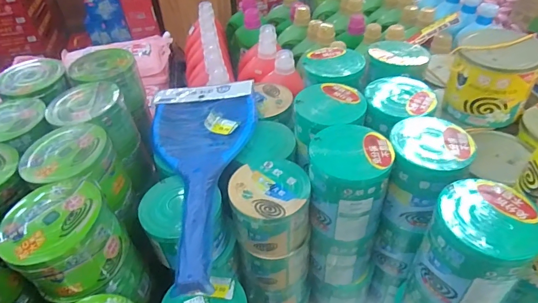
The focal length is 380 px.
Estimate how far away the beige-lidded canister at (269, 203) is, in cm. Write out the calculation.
Endpoints: (268, 160), (268, 259)
Actual size ≈ 17.3 cm
Size in pixels = 259 - 160 = 99 px
Distance = focal length × actual size / size in pixels = 380 × 17.3 / 99 = 66.4 cm
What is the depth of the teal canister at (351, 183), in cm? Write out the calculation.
Endpoints: (351, 124), (351, 241)
Actual size ≈ 21.1 cm
Size in pixels = 241 - 124 = 117 px
Distance = focal length × actual size / size in pixels = 380 × 21.1 / 117 = 68.5 cm
